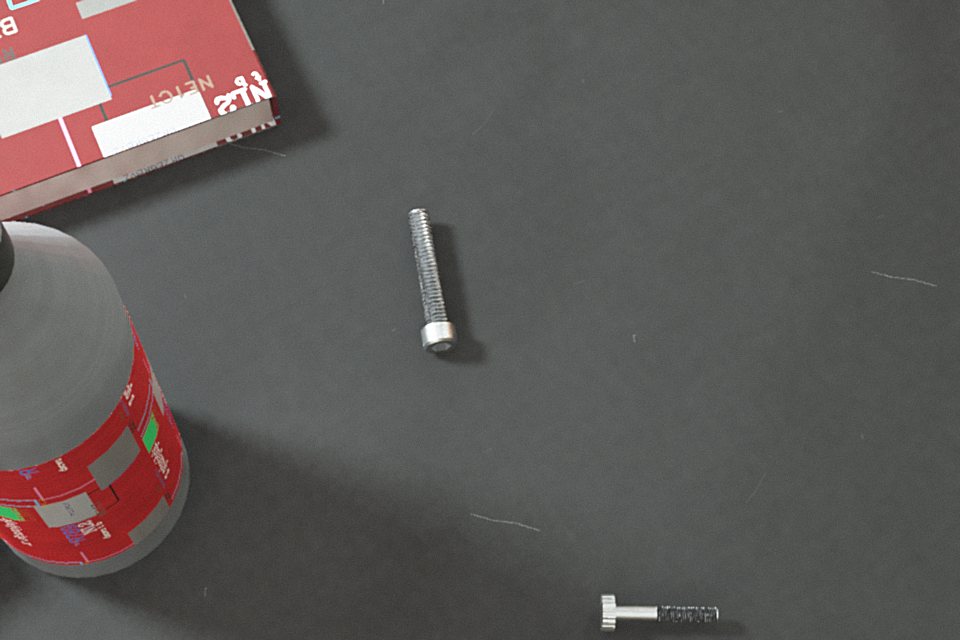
The estimated depth of the bolt at (650,613) from the camera is 20.6 inches.
Of pixel (58,547) and pixel (102,14), the one with the larger depth is pixel (102,14).
The bolt at (650,613) lies at a distance from pixel (732,87) of about 8.5 inches.
Measured in 3D, the distance from pixel (529,133) to pixel (58,547) is 9.3 inches.
